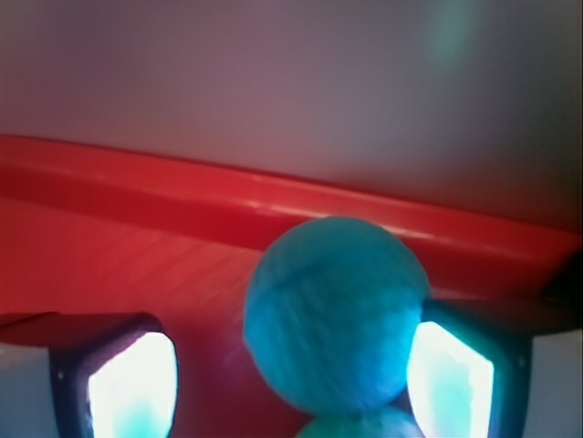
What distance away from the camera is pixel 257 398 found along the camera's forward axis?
0.09 metres

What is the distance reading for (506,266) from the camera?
0.08m

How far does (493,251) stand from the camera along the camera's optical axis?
0.08m

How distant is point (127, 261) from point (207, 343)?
0.141ft

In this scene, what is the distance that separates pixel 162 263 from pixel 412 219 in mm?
86

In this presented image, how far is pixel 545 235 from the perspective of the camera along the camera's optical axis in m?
0.08

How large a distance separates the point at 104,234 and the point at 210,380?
2.65 inches

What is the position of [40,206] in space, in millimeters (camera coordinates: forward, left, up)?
(121, 100, 7)

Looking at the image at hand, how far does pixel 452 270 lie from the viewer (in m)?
0.09

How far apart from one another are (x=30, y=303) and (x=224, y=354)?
0.08m

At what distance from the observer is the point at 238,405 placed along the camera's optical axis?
0.310 ft

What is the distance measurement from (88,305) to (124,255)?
22 mm

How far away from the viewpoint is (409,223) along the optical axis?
0.290 ft

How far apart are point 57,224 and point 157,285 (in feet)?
0.17

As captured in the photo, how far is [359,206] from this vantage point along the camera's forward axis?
9.2 centimetres

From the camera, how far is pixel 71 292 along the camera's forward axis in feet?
0.36

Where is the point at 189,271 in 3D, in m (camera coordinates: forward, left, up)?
(0.107, 0.031, -0.017)

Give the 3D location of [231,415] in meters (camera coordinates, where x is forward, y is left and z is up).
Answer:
(0.094, 0.015, -0.062)
